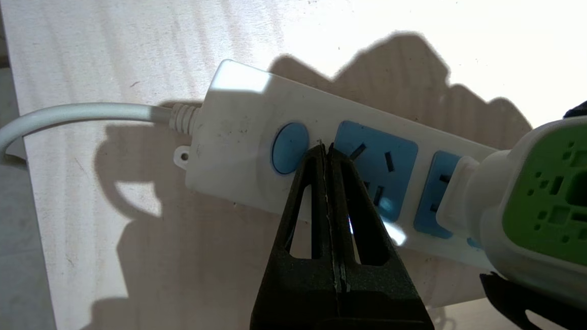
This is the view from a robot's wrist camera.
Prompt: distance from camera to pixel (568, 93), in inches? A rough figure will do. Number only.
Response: 7

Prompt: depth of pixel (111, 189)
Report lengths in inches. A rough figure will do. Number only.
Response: 6

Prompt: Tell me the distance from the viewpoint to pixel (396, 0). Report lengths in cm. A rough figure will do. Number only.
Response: 16

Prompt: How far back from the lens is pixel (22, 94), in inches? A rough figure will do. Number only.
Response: 5

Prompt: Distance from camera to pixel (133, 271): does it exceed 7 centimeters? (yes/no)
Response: yes

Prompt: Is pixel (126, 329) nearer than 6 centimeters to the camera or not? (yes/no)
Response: no

